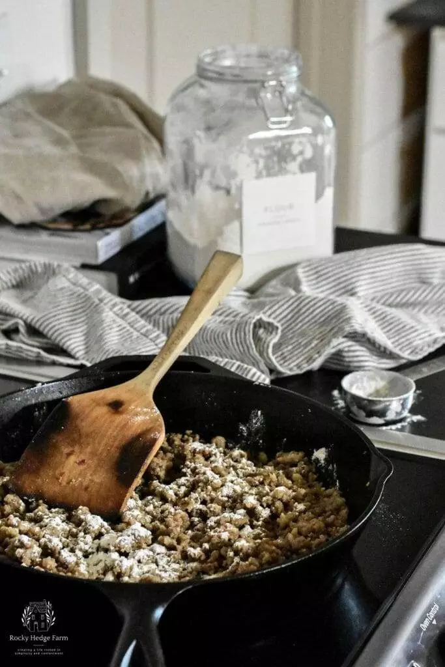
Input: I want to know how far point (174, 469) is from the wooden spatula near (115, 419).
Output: 64 millimeters
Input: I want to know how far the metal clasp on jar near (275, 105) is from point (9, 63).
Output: 474 millimeters
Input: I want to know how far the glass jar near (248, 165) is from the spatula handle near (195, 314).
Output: 273 millimeters
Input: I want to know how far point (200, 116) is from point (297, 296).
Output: 213 millimeters
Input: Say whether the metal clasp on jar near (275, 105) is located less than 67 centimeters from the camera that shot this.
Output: No
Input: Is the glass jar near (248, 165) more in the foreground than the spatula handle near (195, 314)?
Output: No
